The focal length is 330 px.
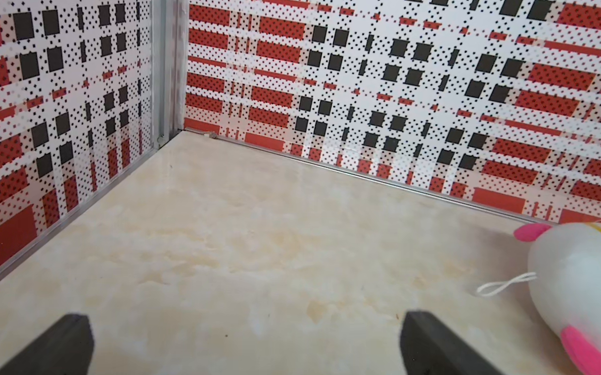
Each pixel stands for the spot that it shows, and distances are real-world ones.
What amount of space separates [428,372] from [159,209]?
0.319 metres

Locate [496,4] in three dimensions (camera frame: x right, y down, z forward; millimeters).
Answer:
(237, -215, 434)

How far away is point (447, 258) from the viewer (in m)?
0.402

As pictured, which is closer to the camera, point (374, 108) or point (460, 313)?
point (460, 313)

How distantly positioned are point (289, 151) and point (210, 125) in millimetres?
143

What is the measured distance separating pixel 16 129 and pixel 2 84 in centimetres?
4.4

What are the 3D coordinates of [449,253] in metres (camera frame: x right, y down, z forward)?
(0.158, 0.064, 0.412)

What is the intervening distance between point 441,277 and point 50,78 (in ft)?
1.437

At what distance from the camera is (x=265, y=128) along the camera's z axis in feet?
1.807

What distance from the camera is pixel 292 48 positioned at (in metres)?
0.483

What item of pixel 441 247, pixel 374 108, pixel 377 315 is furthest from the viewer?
pixel 374 108

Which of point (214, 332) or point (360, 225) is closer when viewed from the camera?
point (214, 332)

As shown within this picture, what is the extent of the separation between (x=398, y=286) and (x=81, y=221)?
1.040 ft

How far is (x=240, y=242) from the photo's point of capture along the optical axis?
34.5cm

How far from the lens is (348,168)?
0.566 meters

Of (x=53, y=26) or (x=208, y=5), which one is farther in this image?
(x=208, y=5)

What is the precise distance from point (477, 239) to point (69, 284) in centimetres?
43.3

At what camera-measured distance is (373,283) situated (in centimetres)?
34.6

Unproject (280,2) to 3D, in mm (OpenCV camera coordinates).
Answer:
(-29, -248, 451)

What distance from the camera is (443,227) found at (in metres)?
0.452

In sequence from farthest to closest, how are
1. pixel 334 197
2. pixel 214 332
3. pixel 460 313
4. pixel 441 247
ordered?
pixel 334 197, pixel 441 247, pixel 460 313, pixel 214 332

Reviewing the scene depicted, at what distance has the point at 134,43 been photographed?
1.368 ft

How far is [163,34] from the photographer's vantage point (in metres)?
0.443
